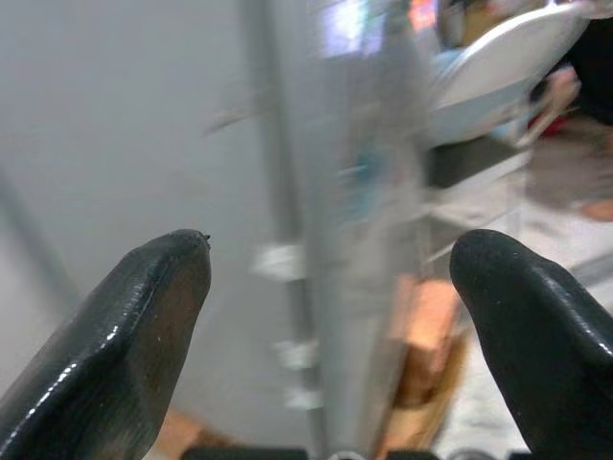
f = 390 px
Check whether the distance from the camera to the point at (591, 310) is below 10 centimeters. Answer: Yes
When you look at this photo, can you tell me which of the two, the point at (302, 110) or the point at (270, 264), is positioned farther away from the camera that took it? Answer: The point at (270, 264)
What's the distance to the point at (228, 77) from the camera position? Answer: 25 centimeters
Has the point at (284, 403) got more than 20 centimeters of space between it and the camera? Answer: Yes
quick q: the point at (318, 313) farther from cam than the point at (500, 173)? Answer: No
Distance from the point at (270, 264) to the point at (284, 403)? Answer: 24 centimeters
